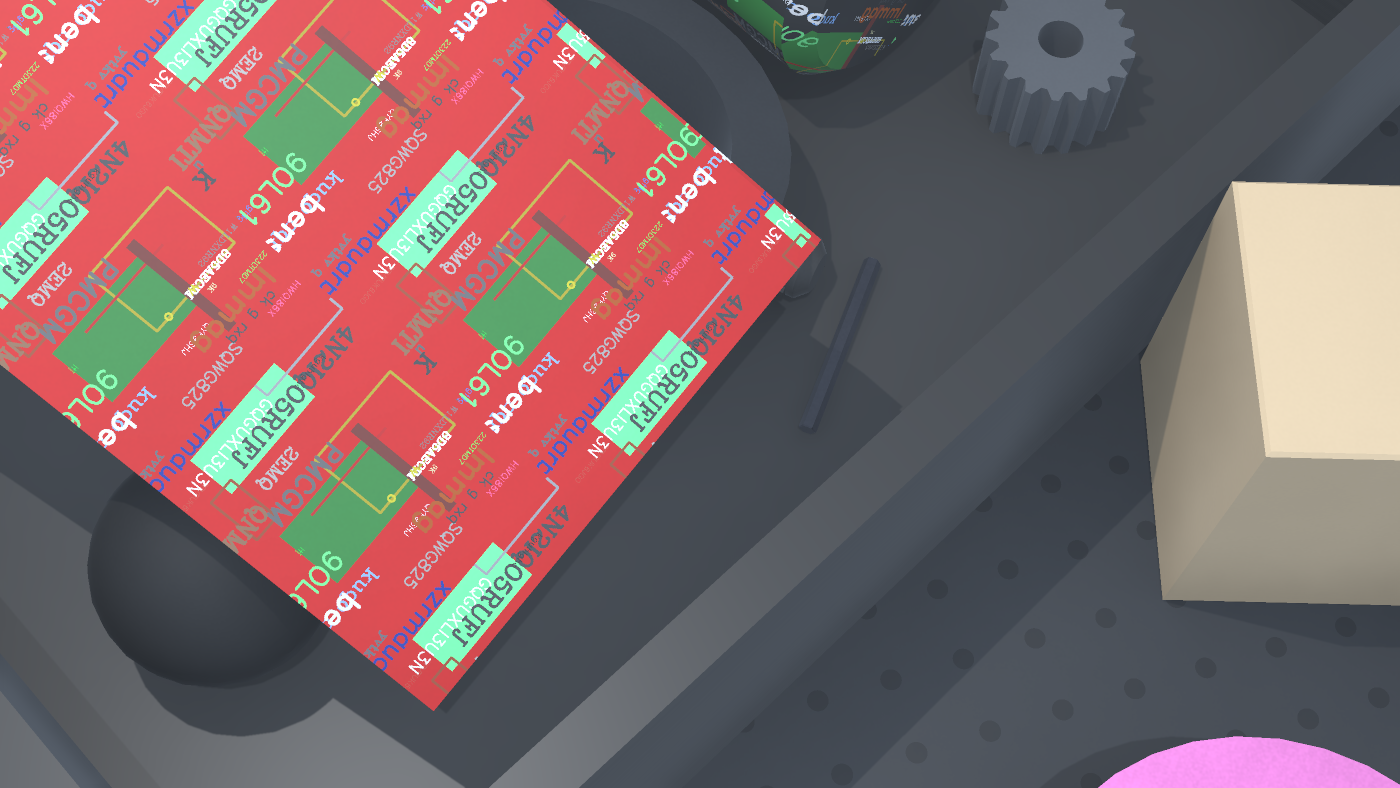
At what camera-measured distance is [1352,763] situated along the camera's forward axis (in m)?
0.360

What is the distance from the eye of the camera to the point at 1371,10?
1.333ft

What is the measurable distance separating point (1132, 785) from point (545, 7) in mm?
192

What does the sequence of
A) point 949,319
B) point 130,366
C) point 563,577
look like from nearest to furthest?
point 130,366 → point 563,577 → point 949,319

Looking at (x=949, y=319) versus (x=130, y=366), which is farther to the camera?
(x=949, y=319)

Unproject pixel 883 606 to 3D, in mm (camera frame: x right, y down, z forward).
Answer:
(42, 49, 424)

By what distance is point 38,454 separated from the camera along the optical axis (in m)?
0.435

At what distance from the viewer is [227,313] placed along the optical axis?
1.166 feet

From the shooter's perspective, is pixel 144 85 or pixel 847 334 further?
pixel 847 334

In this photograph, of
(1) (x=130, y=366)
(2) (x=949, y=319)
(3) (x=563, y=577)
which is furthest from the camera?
(2) (x=949, y=319)

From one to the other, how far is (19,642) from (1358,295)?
299mm

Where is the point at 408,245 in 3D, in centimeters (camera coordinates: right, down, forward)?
(-5.8, -2.9, 36.1)

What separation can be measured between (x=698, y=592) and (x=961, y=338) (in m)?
0.093

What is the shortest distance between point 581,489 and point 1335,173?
23.1 centimetres

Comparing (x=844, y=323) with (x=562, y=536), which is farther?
(x=844, y=323)

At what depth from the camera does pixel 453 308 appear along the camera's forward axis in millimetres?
363

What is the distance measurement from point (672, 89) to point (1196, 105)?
0.464 ft

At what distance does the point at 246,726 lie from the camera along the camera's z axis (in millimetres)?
407

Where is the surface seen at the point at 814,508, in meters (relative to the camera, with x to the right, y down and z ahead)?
(0.022, 0.022, 0.353)

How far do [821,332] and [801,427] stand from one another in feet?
0.090

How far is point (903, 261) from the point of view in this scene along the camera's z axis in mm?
460

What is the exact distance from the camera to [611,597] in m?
0.421

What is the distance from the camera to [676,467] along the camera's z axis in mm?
435
